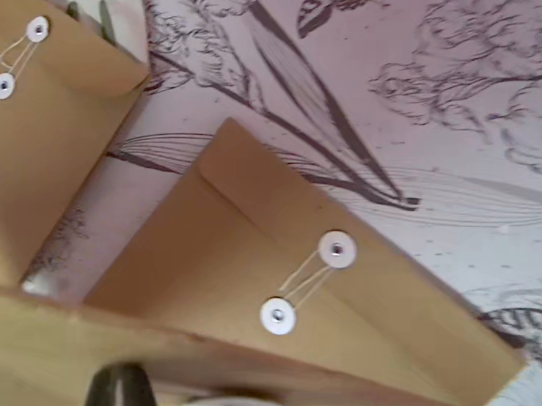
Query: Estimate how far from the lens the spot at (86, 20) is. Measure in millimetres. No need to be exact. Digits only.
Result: 415
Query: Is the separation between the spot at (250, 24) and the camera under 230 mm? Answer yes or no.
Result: no
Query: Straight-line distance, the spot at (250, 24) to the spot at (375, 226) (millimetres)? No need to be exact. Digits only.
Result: 176
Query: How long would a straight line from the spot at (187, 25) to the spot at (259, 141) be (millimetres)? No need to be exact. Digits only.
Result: 115
